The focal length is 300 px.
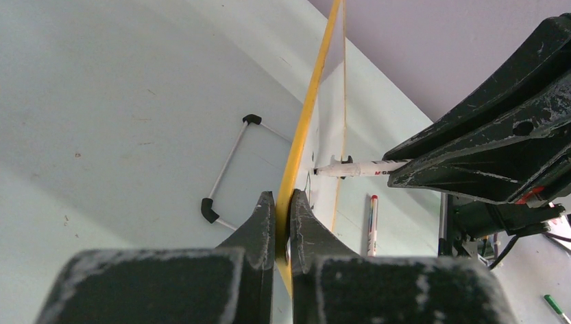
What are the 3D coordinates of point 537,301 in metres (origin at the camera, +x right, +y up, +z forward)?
(0.502, -0.279, 0.580)

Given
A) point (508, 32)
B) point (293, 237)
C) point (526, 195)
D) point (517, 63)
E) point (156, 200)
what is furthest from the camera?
point (508, 32)

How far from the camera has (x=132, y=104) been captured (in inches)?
12.34

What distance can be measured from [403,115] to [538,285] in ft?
1.497

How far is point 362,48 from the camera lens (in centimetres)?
70.2

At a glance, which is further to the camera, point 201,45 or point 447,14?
point 447,14

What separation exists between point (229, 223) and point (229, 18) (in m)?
0.335

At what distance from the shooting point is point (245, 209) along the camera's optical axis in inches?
12.69

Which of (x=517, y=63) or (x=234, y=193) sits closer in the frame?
(x=517, y=63)

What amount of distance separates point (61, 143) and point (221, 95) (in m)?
0.181

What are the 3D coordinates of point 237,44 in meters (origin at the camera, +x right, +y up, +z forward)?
(-0.073, 0.179, 0.448)

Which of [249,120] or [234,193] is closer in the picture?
[234,193]

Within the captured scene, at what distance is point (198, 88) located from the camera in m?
0.369

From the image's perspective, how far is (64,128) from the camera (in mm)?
267

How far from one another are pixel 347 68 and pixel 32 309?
0.577 meters

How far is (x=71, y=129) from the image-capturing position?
270mm

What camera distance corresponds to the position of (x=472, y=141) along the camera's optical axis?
6.62 inches

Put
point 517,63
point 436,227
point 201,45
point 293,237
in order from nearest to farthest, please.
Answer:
point 293,237 < point 517,63 < point 201,45 < point 436,227

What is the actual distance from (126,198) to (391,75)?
0.651 meters

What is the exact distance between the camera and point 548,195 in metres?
0.179

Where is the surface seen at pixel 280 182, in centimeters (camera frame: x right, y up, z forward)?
(-0.7, -2.6, 36.5)

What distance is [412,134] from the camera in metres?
0.622

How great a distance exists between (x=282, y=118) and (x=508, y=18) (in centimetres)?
51.0
